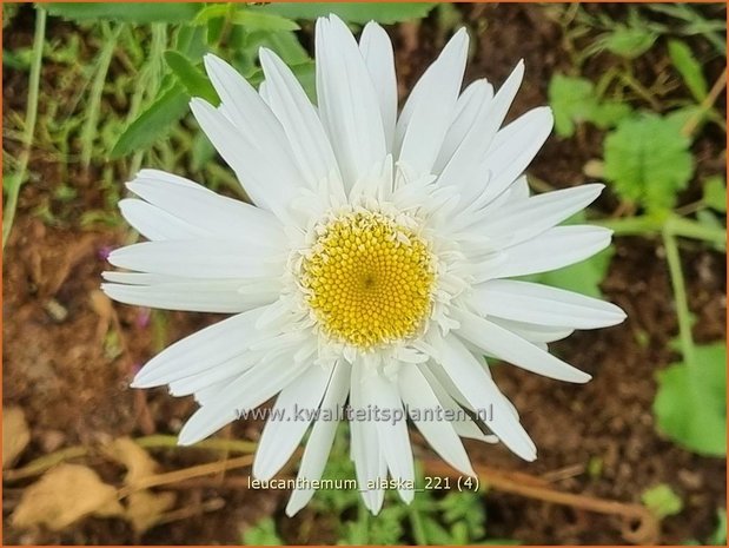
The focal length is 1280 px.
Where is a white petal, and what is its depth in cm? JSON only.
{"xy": [193, 296], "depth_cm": 20.7}
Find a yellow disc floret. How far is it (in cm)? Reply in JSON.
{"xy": [368, 279], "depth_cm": 21.4}
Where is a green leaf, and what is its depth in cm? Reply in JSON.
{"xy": [648, 160], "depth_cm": 27.2}
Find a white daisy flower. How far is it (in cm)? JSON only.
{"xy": [360, 259], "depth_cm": 21.3}
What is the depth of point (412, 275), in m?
0.213
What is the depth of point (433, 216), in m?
0.208
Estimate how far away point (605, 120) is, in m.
0.287
